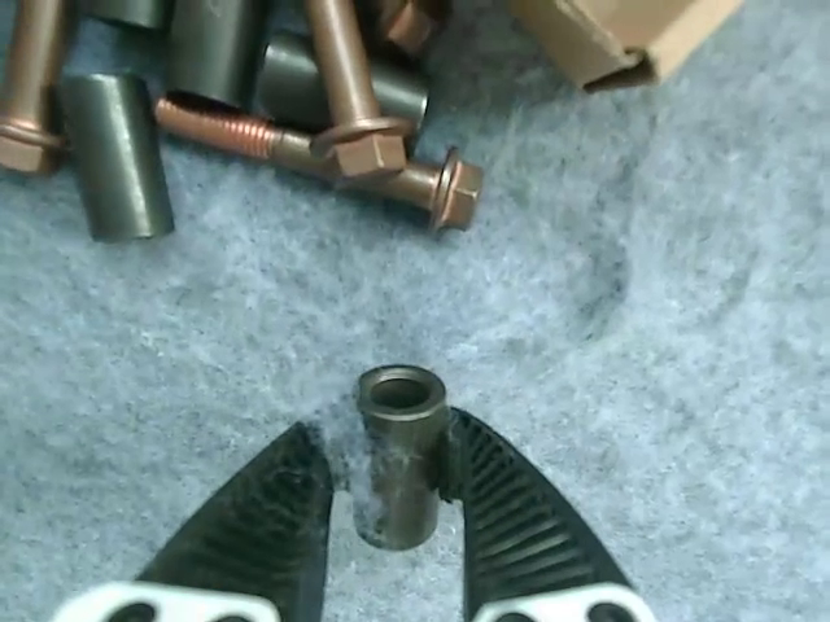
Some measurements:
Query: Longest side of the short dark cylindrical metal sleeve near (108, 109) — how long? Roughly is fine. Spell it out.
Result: three centimetres
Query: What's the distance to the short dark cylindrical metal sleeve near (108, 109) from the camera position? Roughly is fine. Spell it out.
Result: twelve centimetres
